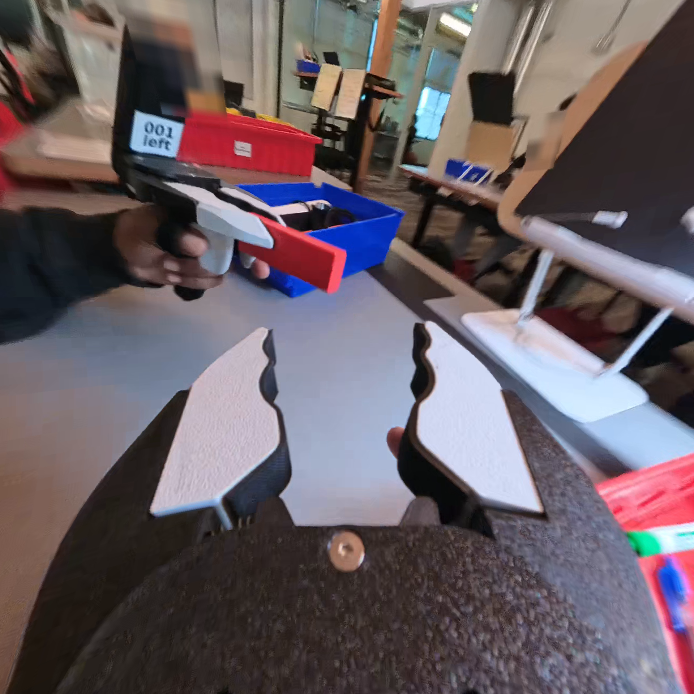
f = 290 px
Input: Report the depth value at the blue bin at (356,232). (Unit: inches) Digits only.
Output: 18.1
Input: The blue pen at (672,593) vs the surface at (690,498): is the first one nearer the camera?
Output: yes
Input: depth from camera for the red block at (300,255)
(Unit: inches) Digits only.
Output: 8.1
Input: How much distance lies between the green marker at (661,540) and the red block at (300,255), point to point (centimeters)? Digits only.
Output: 34.5
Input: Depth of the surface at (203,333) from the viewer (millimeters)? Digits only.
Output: 340
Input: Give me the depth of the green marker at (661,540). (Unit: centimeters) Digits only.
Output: 22.2
